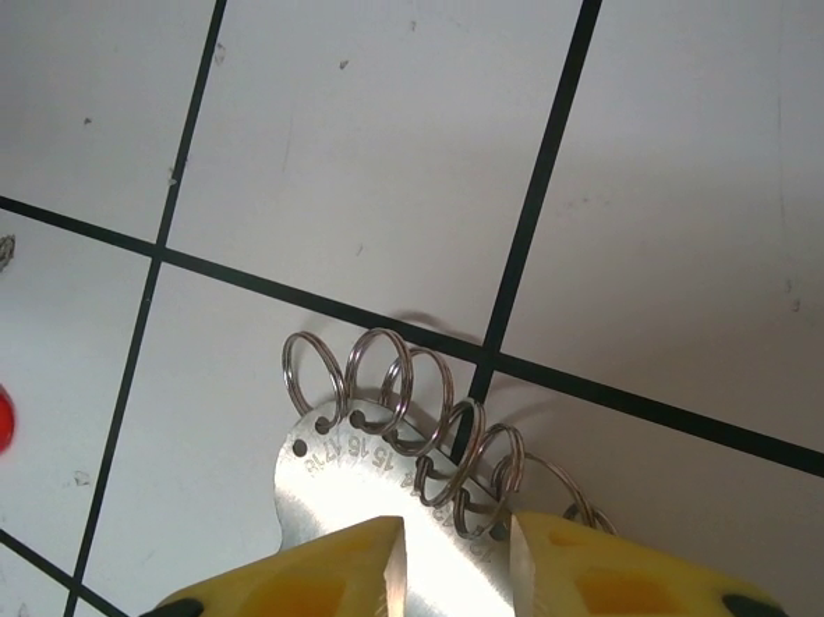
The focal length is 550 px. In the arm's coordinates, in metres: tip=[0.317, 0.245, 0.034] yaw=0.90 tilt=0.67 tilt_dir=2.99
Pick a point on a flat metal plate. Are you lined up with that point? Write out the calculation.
Flat metal plate: at (349, 474)
Spot straight below the gripper: (496, 517)
Error right in the picture ≈ -0.035 m
Error up in the picture ≈ 0.007 m
Picture right, in the arm's axes = (cos(yaw), sin(yaw)) = (cos(0.90), sin(0.90)) = (0.622, 0.783)
Picture up, in the arm's axes = (-sin(yaw), cos(yaw)) = (-0.783, 0.622)
Move = error right × picture right + error up × picture up = -0.035 × (0.622, 0.783) + 0.007 × (-0.783, 0.622) = (-0.027, -0.023) m
Goal = tip + move = (0.317, 0.245) + (-0.027, -0.023) = (0.290, 0.222) m
Length of the move = √((-0.027)² + (-0.023)²) = 0.035 m
Lined up (within 0.02 m)? 0.035 ≥ 0.02, so no
